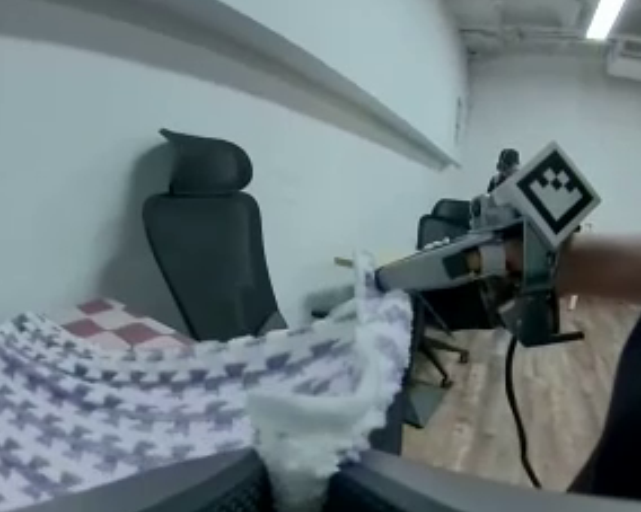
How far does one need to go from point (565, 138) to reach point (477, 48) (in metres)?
1.675

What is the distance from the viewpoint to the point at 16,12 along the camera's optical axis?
445 millimetres

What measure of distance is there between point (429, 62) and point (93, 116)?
105.49 inches

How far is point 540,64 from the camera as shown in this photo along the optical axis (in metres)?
3.879

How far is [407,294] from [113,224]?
0.746 meters

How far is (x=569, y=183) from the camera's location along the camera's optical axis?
23.9cm

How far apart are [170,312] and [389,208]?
1.983 metres

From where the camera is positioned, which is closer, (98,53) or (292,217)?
(98,53)

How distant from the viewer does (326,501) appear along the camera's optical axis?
8.6 cm

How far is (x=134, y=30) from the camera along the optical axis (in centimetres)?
69.0

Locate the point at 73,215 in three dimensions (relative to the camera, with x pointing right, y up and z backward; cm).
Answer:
(-55.1, 9.9, -64.9)

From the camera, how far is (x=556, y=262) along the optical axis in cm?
23.9

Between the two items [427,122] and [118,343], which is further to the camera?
[427,122]

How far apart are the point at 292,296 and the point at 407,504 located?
1484 mm

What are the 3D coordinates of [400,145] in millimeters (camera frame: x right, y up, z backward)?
(639, 877, -2630)

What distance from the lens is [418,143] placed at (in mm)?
2896

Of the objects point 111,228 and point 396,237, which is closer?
point 111,228

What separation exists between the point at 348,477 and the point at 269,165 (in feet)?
4.141

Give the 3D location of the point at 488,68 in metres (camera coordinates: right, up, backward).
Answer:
(2.345, 2.592, -4.214)

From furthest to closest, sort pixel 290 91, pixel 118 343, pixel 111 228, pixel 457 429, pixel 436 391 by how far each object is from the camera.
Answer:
pixel 436 391 > pixel 457 429 > pixel 290 91 > pixel 111 228 > pixel 118 343

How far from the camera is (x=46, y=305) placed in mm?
609

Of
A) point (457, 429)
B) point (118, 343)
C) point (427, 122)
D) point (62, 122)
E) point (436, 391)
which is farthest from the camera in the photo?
point (427, 122)

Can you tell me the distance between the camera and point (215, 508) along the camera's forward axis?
0.067m
